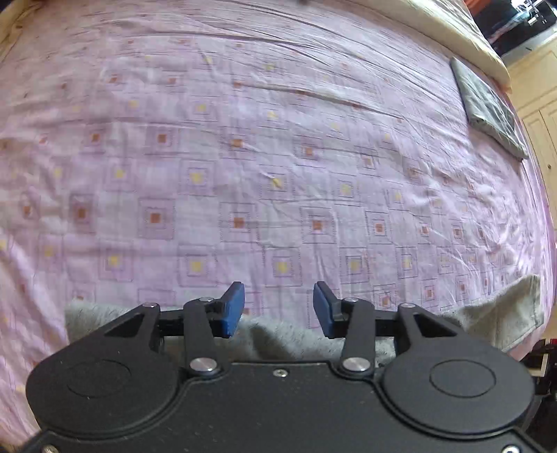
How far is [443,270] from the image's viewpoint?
32.1 centimetres

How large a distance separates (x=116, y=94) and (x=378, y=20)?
575 mm

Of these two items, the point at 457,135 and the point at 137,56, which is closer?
the point at 137,56

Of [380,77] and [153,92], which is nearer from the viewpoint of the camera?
[153,92]

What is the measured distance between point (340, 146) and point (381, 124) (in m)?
0.093

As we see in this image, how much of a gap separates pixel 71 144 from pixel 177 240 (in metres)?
0.178

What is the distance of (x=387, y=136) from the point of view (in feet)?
1.098

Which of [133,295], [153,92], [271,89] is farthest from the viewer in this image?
[271,89]

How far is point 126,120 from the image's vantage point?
237mm

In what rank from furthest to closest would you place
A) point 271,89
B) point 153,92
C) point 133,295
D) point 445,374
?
point 271,89, point 153,92, point 133,295, point 445,374

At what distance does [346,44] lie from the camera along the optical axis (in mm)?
367

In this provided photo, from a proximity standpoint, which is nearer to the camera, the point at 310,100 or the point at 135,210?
the point at 135,210

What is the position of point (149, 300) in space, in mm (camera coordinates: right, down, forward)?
(-122, 66, 215)

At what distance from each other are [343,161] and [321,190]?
0.180ft

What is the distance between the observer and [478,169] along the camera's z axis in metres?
0.407

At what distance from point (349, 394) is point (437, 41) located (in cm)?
85.3

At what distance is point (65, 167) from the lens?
20.7 centimetres

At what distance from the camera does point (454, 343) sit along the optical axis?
6.2 cm

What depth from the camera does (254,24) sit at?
323mm

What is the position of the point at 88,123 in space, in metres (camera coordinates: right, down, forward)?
(-0.223, -0.123, 0.223)

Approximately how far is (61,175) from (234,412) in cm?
29.5

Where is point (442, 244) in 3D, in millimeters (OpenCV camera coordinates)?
(234, 22, 329)

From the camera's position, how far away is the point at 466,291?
32.9cm
